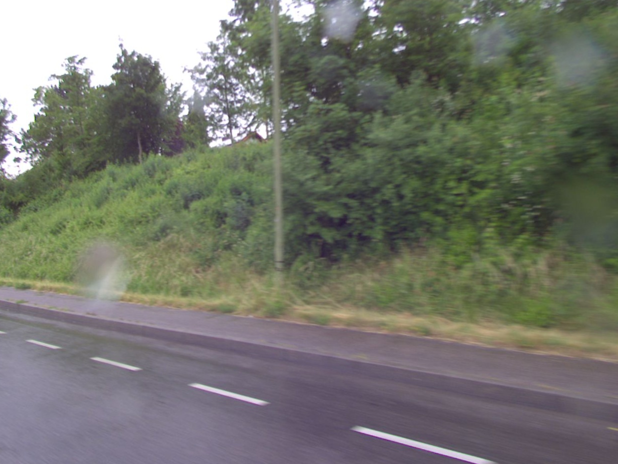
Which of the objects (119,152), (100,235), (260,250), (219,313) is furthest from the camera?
(119,152)

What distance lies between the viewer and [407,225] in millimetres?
10056

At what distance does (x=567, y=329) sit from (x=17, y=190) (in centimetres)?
3121

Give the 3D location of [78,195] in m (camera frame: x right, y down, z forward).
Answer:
(-12.76, -1.99, 26.24)

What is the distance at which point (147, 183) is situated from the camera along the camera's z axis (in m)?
20.9

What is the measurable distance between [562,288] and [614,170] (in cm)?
176

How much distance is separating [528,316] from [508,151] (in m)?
3.45

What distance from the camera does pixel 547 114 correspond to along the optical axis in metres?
10.5

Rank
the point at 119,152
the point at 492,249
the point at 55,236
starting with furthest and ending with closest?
the point at 119,152
the point at 55,236
the point at 492,249

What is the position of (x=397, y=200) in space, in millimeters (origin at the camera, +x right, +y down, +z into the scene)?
(1629, -574, 9757)

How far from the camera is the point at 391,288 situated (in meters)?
8.95

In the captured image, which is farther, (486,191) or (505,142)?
(505,142)

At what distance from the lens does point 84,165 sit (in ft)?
102

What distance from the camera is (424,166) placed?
9.98 m

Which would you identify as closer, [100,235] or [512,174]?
[512,174]

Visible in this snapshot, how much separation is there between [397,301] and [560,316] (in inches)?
94.8

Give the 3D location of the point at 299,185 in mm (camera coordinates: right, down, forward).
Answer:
(-201, -883, 9924)

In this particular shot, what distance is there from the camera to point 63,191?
2868 centimetres

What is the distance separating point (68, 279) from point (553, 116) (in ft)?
45.3

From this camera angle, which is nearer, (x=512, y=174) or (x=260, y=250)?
(x=512, y=174)

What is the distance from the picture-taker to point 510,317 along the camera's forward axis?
780 cm

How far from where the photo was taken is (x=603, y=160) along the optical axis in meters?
8.07

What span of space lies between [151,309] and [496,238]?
6833 mm
